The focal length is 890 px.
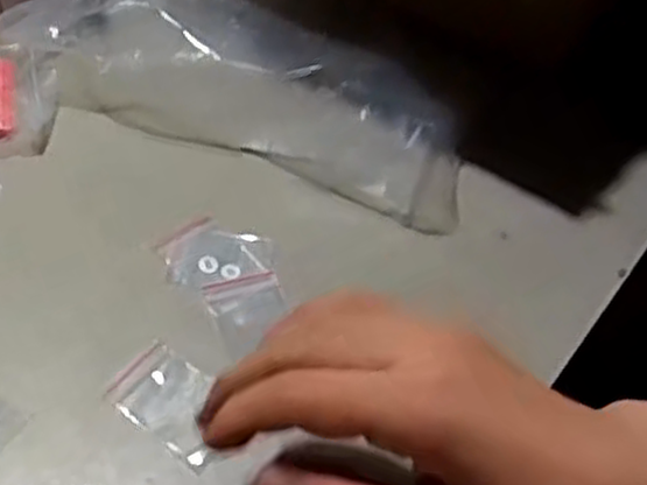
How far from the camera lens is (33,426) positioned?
1.297ft

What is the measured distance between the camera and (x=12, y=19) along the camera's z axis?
0.531 m

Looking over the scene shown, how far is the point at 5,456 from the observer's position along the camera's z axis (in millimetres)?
383

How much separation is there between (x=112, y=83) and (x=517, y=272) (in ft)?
0.878

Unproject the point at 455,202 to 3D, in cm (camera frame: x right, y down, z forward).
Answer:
(7.2, -2.4, 51.6)

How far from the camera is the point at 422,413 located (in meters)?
0.294

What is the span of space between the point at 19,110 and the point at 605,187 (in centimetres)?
35.0

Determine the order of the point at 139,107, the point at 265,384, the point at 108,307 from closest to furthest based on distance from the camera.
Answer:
the point at 265,384 → the point at 108,307 → the point at 139,107

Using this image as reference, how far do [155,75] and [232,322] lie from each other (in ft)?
0.633

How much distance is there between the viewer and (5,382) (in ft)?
1.332

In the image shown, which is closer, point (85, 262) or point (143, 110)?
point (85, 262)

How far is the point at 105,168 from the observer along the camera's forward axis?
0.503 metres

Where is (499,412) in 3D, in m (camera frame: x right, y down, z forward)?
(0.055, 0.054, 0.303)

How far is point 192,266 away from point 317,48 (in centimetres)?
15.8

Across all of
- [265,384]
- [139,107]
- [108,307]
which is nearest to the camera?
[265,384]

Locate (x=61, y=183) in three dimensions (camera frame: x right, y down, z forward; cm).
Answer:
(-15.0, -3.3, 49.1)

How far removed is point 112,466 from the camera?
0.388m

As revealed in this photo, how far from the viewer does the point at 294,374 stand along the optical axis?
315 millimetres

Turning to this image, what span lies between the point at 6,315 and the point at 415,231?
0.224m

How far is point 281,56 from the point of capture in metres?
0.527

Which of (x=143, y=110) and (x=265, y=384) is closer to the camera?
(x=265, y=384)

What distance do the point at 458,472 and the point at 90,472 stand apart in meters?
0.171
